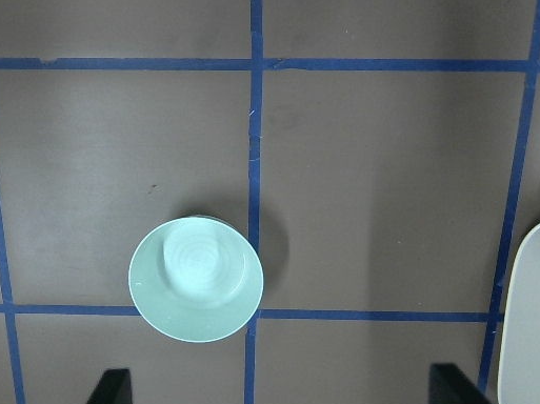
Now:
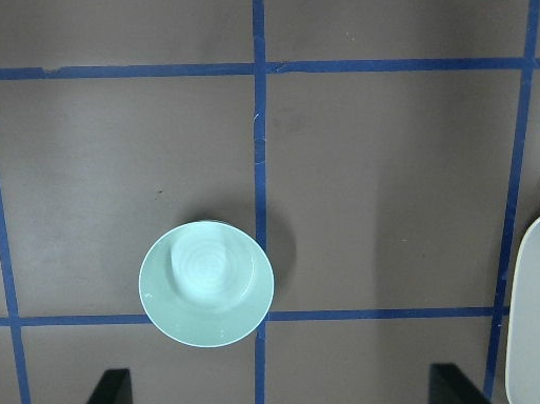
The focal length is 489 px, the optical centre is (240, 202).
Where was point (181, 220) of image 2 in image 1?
[174, 214]
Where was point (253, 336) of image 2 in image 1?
[243, 332]
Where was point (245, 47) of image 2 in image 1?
[243, 43]
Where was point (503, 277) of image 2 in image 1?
[499, 283]
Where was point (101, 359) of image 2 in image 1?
[92, 348]
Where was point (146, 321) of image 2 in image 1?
[137, 313]
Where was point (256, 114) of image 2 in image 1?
[252, 110]
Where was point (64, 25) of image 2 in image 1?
[62, 16]
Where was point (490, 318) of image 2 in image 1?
[484, 324]
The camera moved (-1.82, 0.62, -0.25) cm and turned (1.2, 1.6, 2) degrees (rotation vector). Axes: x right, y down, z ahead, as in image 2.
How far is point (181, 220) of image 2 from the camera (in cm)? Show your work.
Same point in image 1: (174, 214)
Lens distortion: small
With the camera's turn undone = (174, 214) rotated by (-1.2, -1.6, -2) degrees = (161, 227)
Parallax in x = 161 - 181 = -20 px
Pixels from centre = 161 - 240 = -79 px
Depth = (focal length * move right - pixels from centre * move ahead) / parallax = (489 * (-1.82) - (-79) * (-0.25)) / (-20) = (-889.98 - 19.75) / (-20) = -909.73 / (-20) = 45.5 cm
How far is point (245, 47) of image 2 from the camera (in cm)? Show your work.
Same point in image 1: (243, 43)
Lens distortion: small
With the camera's turn undone = (243, 43) rotated by (-1.2, -1.6, -2) degrees = (224, 54)
Parallax in x = 224 - 245 = -21 px
Pixels from centre = 224 - 240 = -16 px
Depth = (focal length * move right - pixels from centre * move ahead) / parallax = (489 * (-1.82) - (-16) * (-0.25)) / (-21) = (-889.98 - 4) / (-21) = -893.98 / (-21) = 42.6 cm
